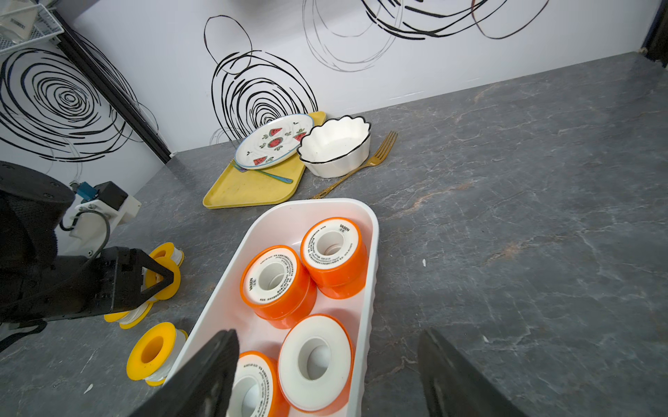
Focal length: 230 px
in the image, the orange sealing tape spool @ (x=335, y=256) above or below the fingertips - Above.
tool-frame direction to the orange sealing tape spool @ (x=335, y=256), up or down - Down.
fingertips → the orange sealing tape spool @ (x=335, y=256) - 14.2 centimeters.
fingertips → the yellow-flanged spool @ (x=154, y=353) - 30.3 centimeters.
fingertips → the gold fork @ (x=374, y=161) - 34.8 centimeters.
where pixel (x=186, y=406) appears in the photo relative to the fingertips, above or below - Below.
